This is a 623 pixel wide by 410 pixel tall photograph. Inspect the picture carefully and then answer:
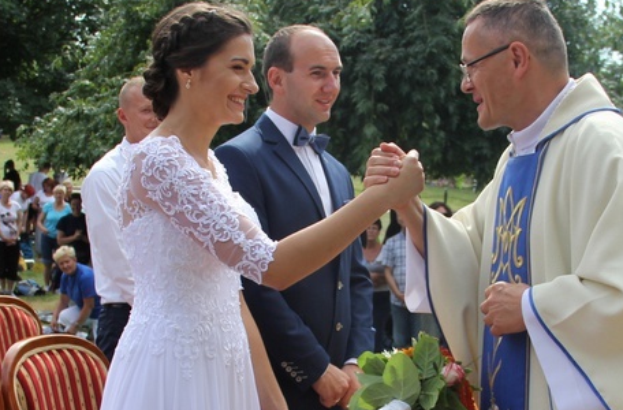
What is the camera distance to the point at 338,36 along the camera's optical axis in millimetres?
9460

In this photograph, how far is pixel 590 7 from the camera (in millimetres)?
10599

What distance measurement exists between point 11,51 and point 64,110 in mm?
15775

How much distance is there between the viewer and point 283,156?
348 centimetres

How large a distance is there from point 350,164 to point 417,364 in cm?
670

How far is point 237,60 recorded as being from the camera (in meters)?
2.69

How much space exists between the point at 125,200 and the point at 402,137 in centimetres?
722

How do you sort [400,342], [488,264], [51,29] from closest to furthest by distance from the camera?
[488,264] < [400,342] < [51,29]

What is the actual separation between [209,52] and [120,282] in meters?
2.09

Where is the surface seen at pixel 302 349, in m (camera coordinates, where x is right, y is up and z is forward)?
(-0.03, -0.49, 3.22)

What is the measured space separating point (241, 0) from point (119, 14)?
171 centimetres

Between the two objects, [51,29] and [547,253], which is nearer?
[547,253]

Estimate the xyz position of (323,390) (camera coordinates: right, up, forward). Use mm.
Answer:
(40, -633, 3253)

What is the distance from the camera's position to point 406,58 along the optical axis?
9255mm

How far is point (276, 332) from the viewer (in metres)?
3.23

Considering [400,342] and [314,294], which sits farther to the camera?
[400,342]

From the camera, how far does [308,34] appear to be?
3.50 meters

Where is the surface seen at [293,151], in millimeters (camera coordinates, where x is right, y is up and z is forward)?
(-67, 197, 3527)

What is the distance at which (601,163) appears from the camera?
2.49 metres

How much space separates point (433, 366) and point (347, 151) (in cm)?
692

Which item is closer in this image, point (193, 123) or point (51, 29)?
point (193, 123)

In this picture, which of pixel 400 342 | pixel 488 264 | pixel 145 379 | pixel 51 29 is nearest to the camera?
pixel 145 379

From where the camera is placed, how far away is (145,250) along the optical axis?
8.44ft
